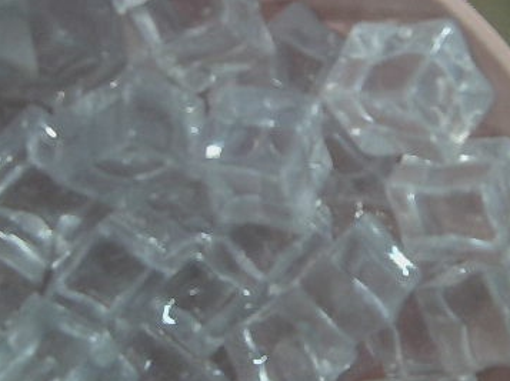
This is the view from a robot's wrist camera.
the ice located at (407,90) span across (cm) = 3
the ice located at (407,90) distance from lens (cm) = 13
